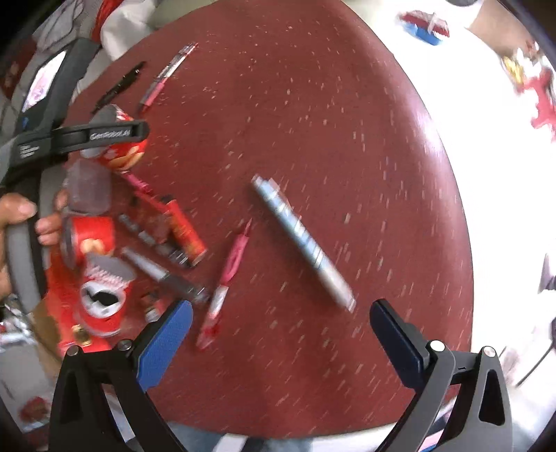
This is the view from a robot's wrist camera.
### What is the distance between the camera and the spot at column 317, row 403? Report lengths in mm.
I'd say 180 millimetres.

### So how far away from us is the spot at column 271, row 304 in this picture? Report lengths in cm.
About 19.4 centimetres from the camera.

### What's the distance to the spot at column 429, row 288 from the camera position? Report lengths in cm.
Depth: 16.5 centimetres.

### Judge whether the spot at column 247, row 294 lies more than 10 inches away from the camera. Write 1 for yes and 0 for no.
0

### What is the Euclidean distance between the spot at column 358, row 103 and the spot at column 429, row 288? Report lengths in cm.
The distance is about 20.1 centimetres.

